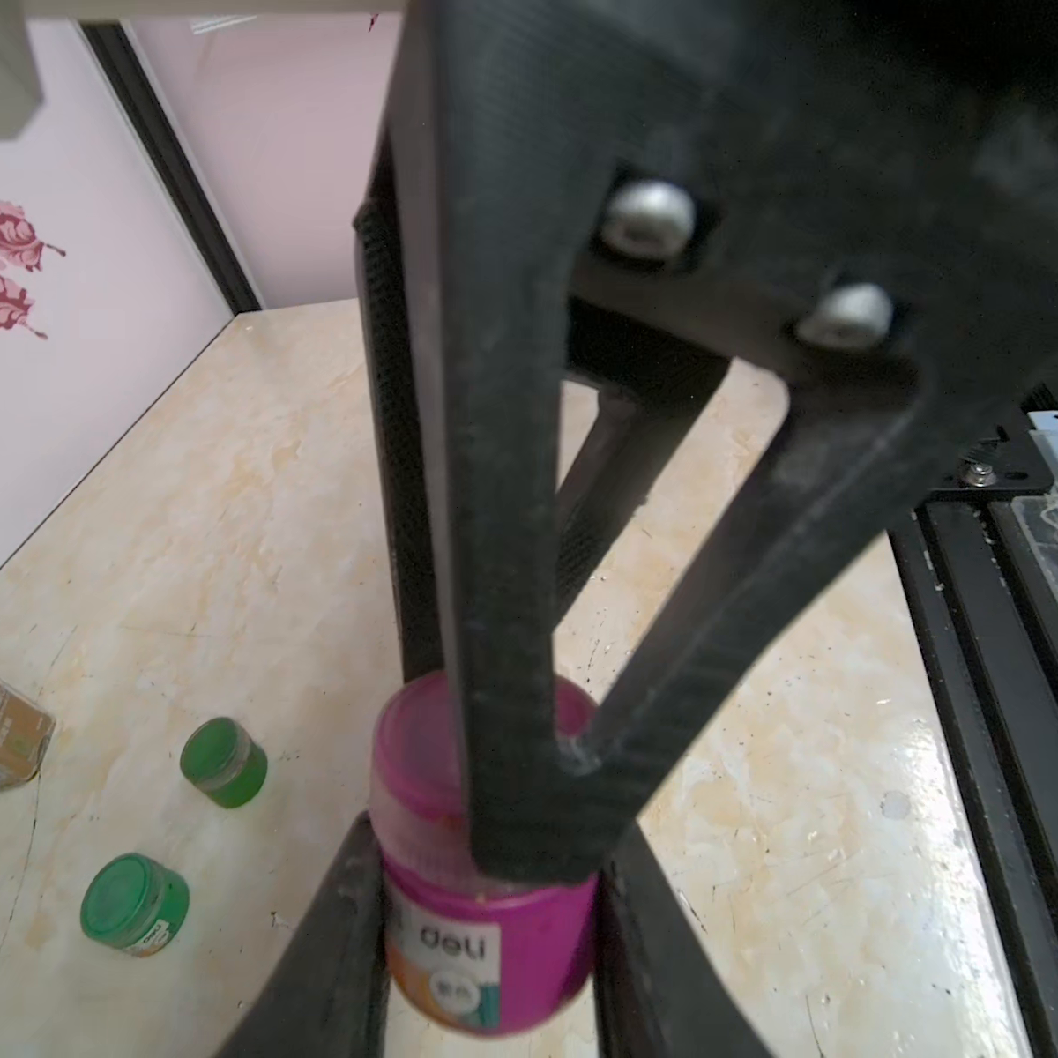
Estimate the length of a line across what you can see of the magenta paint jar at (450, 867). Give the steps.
Actual size ≈ 4.0 cm
Edges: (372, 764), (557, 1010)
Apparent size = √((557 − 372)² + (1010 − 764)²) = 308 px
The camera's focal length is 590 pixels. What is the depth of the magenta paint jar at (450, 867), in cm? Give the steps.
Depth = focal length × actual size ÷ apparent size = 590 × 4.0 ÷ 308 = 7.7 cm
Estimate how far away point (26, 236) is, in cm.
60.3
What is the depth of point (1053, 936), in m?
0.22
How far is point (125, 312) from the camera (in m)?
0.70
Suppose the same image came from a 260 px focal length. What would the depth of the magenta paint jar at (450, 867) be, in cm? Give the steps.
Depth = focal length × actual size ÷ apparent size = 260 × 4.0 ÷ 308 = 3.4 cm
